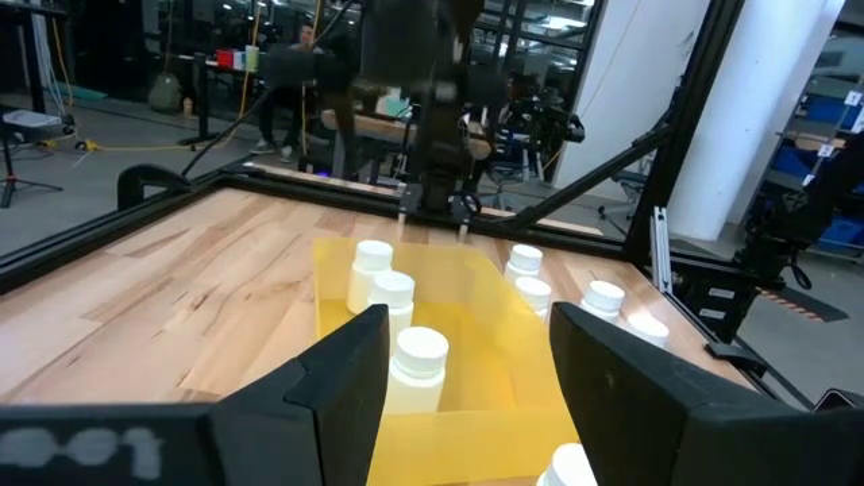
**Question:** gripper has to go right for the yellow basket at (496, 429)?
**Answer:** Yes.

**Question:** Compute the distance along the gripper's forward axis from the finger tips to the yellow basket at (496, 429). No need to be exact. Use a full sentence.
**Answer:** The remaining forward travel before the fingers are even with the yellow basket at (496, 429) is 0.11 m.

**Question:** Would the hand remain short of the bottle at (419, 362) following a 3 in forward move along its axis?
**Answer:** Yes.

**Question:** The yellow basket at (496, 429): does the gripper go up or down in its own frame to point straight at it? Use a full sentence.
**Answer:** In the gripper's own frame, the vertical direction toward the yellow basket at (496, 429) is down.

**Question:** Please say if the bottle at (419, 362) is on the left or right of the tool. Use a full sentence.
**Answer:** To line up with the bottle at (419, 362), the gripper must shift left.

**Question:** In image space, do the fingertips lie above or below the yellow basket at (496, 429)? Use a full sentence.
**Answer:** The fingertips appear above the yellow basket at (496, 429) in the image.

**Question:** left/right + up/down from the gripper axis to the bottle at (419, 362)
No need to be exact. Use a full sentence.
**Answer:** To line the gripper up with the bottle at (419, 362) in its own frame, it should move 0.02 m left and 0.11 m down.

